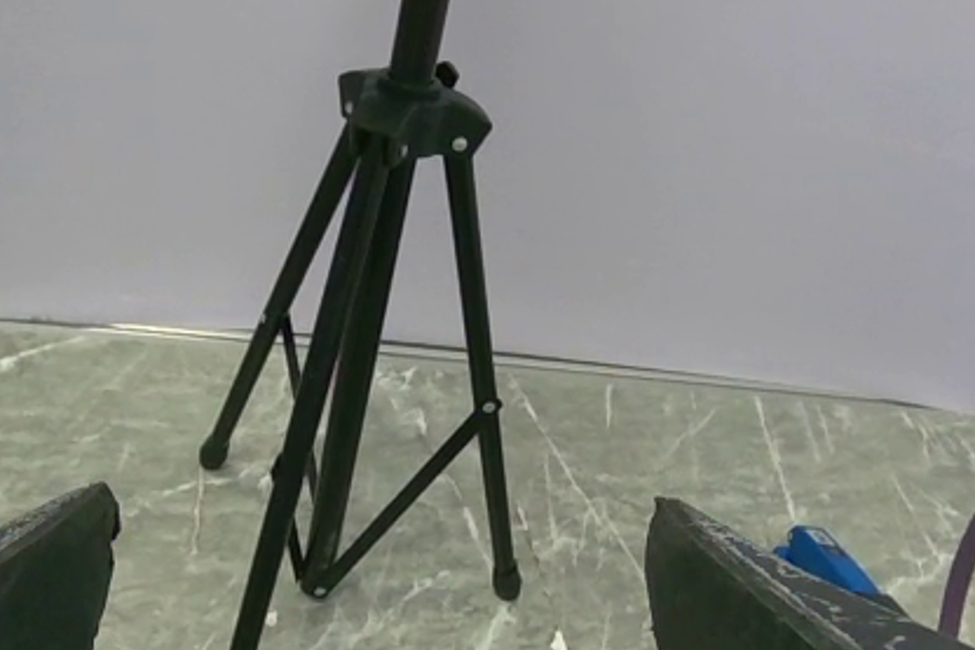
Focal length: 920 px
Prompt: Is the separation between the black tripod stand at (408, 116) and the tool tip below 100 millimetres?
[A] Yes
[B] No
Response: [B]

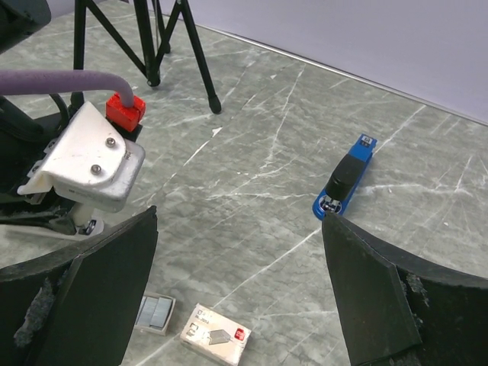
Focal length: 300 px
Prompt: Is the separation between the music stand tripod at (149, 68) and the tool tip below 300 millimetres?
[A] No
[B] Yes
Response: [A]

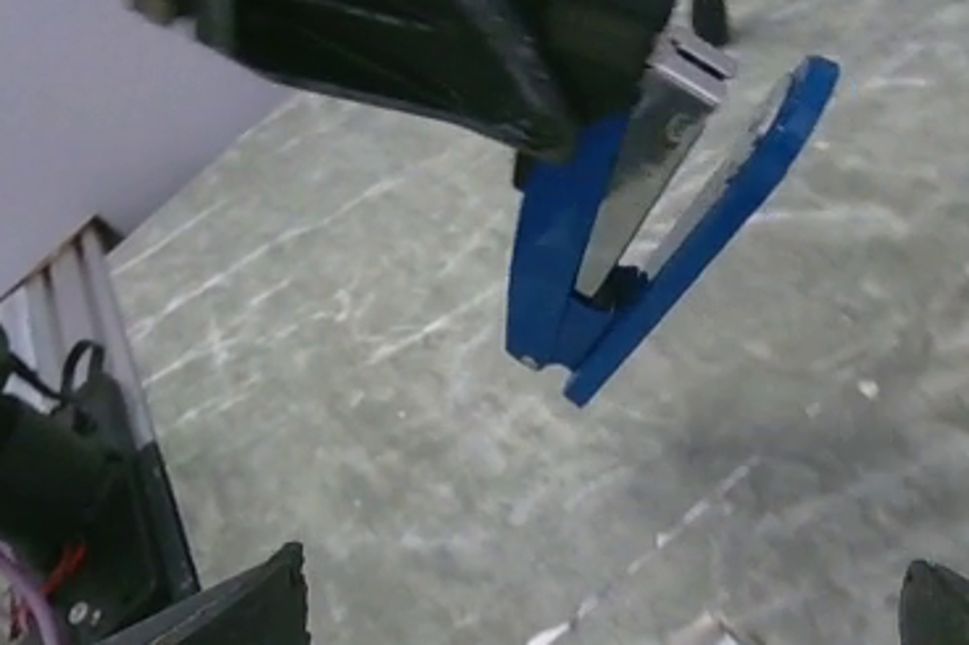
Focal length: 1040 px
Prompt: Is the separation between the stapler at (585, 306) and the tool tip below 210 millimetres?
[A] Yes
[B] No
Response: [A]

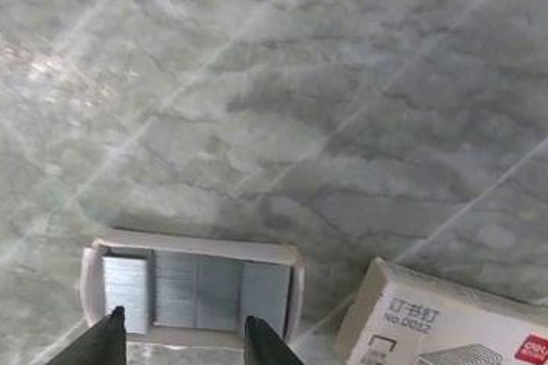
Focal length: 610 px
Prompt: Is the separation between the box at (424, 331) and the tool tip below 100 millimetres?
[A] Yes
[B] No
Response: [A]

